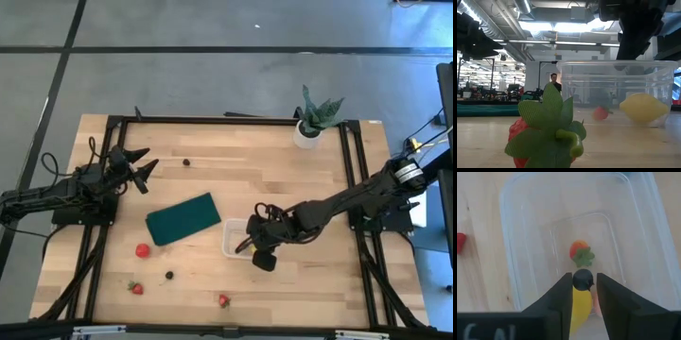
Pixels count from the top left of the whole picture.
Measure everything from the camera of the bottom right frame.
If you stretched a string from the surface at (474, 197) straight to the small strawberry near (580, 251), how long would it be in cm? Just the number.
=> 17.6
Say the depth of the small strawberry near (580, 251). Measure in cm. Just the number.
=> 19.2
Please estimate how far the surface at (529, 240) lies from the surface at (560, 181). Measure in cm. Just the number.
=> 9.3
Which one's nearer, the surface at (678, 289) or the surface at (507, 226)?
=> surface at (678, 289)
Could you estimate how far the surface at (529, 240) is from the camera in cm? Just the number.
=> 20.5
